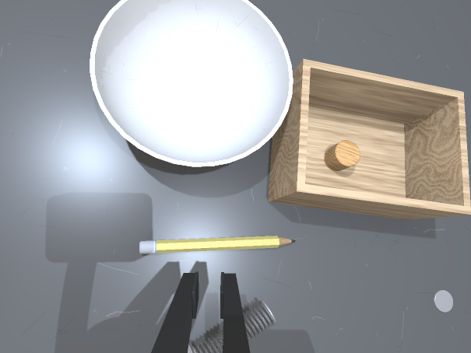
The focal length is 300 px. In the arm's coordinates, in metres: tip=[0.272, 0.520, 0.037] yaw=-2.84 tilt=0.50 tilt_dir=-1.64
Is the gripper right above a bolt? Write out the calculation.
Bolt: at (214, 347)
Going straight down, the gripper lands at: (197, 272)
Offset right in the image: about 0.011 m
Offset up in the image: about -0.050 m
Image right, in the arm's axes = (cos(yaw), sin(yaw)) = (cos(-2.84), sin(-2.84)) = (-0.955, -0.297)
Image up, in the arm's axes = (-sin(yaw), cos(yaw)) = (0.297, -0.955)
Move = offset right * image right + offset up * image up = 0.011 * (-0.955, -0.297) + (-0.050) * (0.297, -0.955) = (-0.025, 0.044) m
Goal = tip + move = (0.272, 0.520) + (-0.025, 0.044) = (0.247, 0.564) m
Distance to move = sqrt((-0.025)^2 + 0.044^2) = 0.051 m
Lined up (within 0.02 m)? 0.051 >= 0.02, so no
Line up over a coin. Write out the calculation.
Coin: at (443, 301)
Going straight down, the gripper lands at: (197, 272)
Offset right in the image: about 0.225 m
Offset up in the image: about -0.029 m
Image right, in the arm's axes = (cos(yaw), sin(yaw)) = (cos(-2.84), sin(-2.84)) = (-0.955, -0.297)
Image up, in the arm's axes = (-sin(yaw), cos(yaw)) = (0.297, -0.955)
Move = offset right * image right + offset up * image up = 0.225 * (-0.955, -0.297) + (-0.029) * (0.297, -0.955) = (-0.223, -0.039) m
Goal = tip + move = (0.272, 0.520) + (-0.223, -0.039) = (0.049, 0.481) m
Distance to move = sqrt((-0.223)^2 + (-0.039)^2) = 0.226 m
Lined up before moving (within 0.02 m)? 0.226 >= 0.02, so no
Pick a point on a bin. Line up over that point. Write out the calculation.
Bin: at (388, 138)
Going straight down, the gripper lands at: (197, 272)
Offset right in the image: about 0.185 m
Offset up in the image: about 0.124 m
Image right, in the arm's axes = (cos(yaw), sin(yaw)) = (cos(-2.84), sin(-2.84)) = (-0.955, -0.297)
Image up, in the arm's axes = (-sin(yaw), cos(yaw)) = (0.297, -0.955)
Move = offset right * image right + offset up * image up = 0.185 * (-0.955, -0.297) + 0.124 * (0.297, -0.955) = (-0.140, -0.173) m
Goal = tip + move = (0.272, 0.520) + (-0.140, -0.173) = (0.132, 0.347) m
Distance to move = sqrt((-0.140)^2 + (-0.173)^2) = 0.223 m
Lined up before moving (within 0.02 m)? 0.223 >= 0.02, so no
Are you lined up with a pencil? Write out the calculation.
Pencil: at (212, 244)
Going straight down, the gripper lands at: (197, 272)
Offset right in the image: about 0.010 m
Offset up in the image: about 0.022 m
Image right, in the arm's axes = (cos(yaw), sin(yaw)) = (cos(-2.84), sin(-2.84)) = (-0.955, -0.297)
Image up, in the arm's axes = (-sin(yaw), cos(yaw)) = (0.297, -0.955)
Move = offset right * image right + offset up * image up = 0.010 * (-0.955, -0.297) + 0.022 * (0.297, -0.955) = (-0.003, -0.024) m
Goal = tip + move = (0.272, 0.520) + (-0.003, -0.024) = (0.269, 0.496) m
Distance to move = sqrt((-0.003)^2 + (-0.024)^2) = 0.024 m
Lined up (within 0.02 m)? 0.024 >= 0.02, so no
